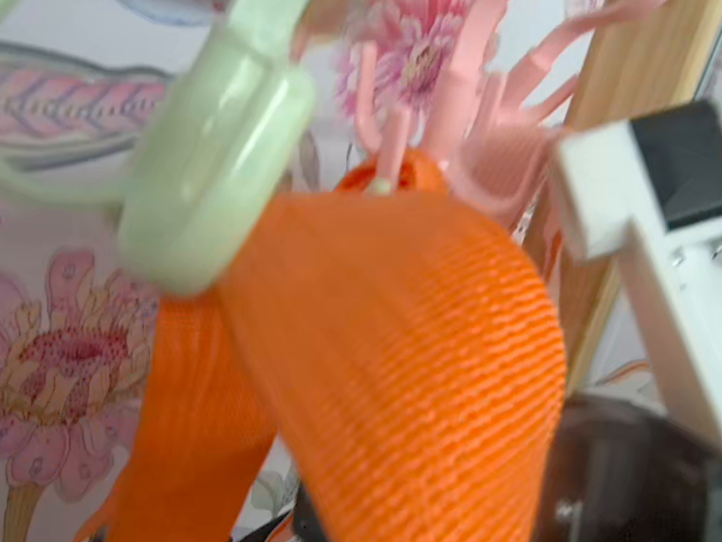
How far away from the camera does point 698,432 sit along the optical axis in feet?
0.464

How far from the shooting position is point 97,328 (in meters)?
0.363

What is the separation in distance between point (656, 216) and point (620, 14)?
10.3cm

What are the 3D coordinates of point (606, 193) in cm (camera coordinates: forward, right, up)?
(14.7, 6.0, 1.8)

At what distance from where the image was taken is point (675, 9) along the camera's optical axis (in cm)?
22.3

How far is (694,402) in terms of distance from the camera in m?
0.141

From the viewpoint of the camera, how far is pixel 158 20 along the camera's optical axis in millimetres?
304

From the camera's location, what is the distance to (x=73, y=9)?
285 mm

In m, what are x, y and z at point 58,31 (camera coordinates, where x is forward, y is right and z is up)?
(0.286, -0.120, 0.093)

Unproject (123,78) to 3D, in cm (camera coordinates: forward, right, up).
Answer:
(30.9, -10.2, 8.2)

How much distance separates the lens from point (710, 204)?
14.1 cm

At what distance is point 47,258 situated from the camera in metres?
0.330

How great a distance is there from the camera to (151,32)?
12.02 inches
